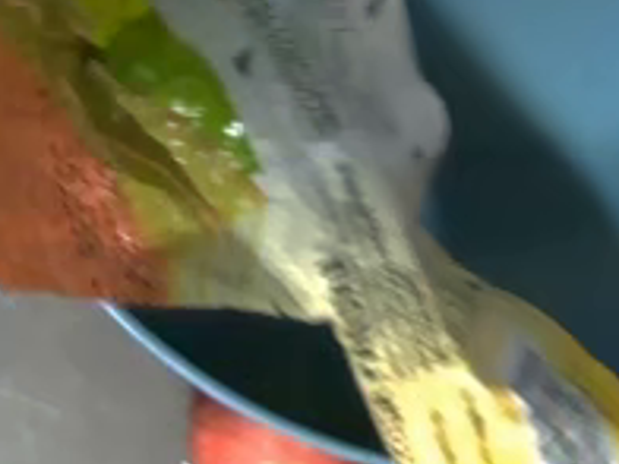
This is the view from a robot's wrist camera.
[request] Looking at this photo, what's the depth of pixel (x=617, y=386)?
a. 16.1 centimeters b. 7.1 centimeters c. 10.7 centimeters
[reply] a
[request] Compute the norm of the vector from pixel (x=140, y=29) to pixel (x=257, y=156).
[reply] 2.1 centimeters
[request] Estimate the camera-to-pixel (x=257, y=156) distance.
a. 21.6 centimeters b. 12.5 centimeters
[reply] b
